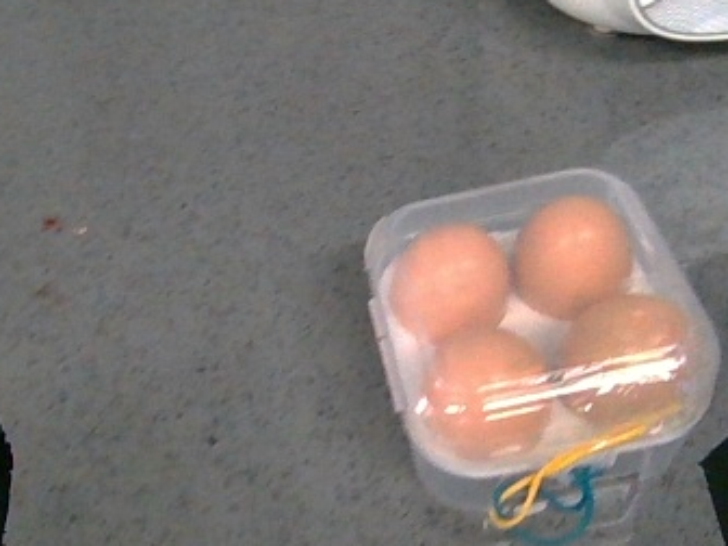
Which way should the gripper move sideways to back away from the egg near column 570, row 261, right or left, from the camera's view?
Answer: left
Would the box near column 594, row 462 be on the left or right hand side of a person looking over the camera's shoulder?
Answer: right
